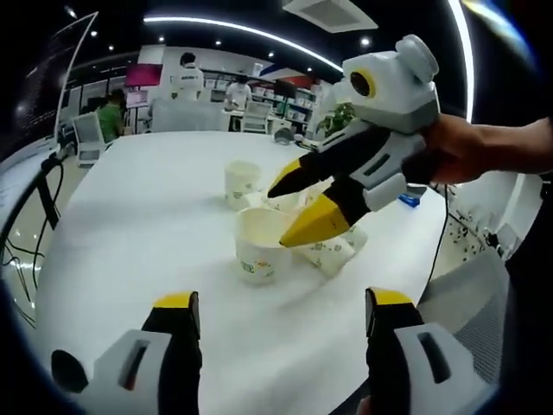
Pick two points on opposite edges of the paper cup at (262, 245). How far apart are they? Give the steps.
Actual span ≈ 9.7 cm
Endpoints: (261, 284), (264, 209)
Span in pixels = √((264 - 261)² + (284 - 209)²) = 75 px
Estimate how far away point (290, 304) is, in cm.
21.3
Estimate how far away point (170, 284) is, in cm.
19.0
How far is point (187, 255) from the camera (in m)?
0.24
